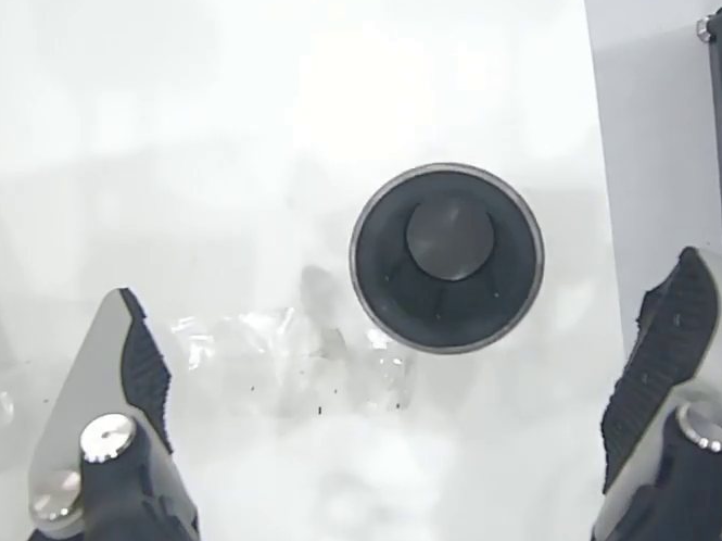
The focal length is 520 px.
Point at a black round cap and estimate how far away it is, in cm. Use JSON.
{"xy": [447, 273], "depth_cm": 15.0}
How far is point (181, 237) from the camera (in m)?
0.221
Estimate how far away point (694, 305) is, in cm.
9.0
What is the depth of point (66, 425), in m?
0.086
